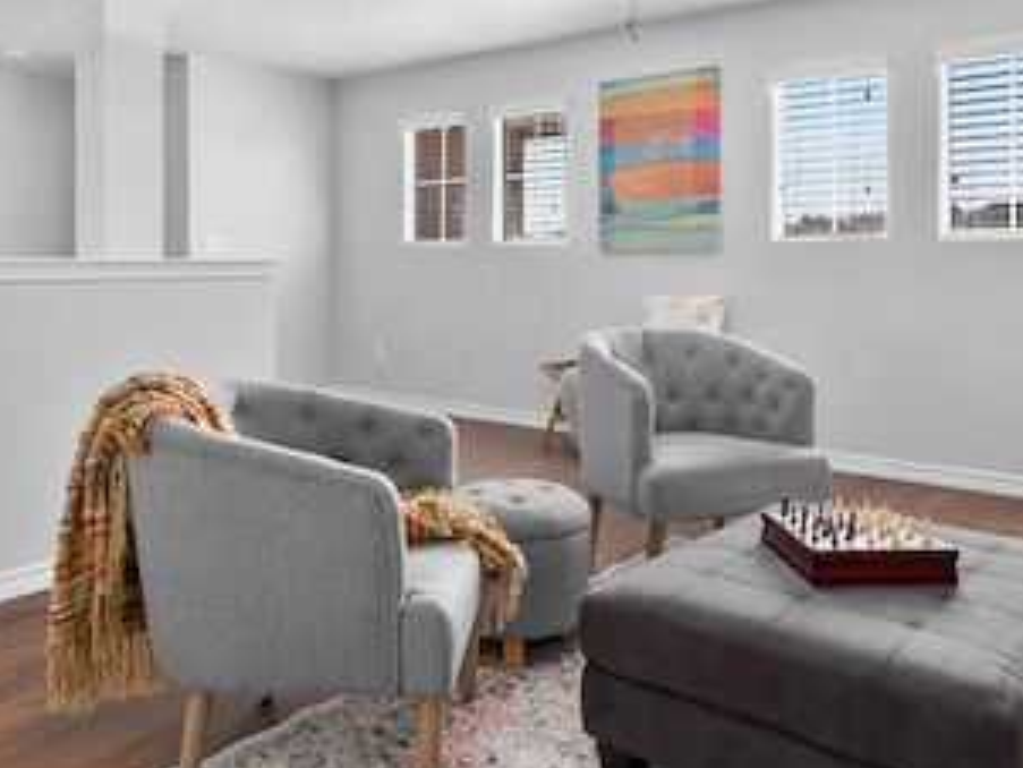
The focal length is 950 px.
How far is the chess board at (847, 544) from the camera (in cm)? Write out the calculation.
Edge pixels: (762, 544), (953, 544)
Actual span ≈ 38.3 cm
Apparent span = 953 − 762 = 191 px
Distance = focal length × actual span / apparent span = 950 × 38.3 / 191 = 190.5 cm
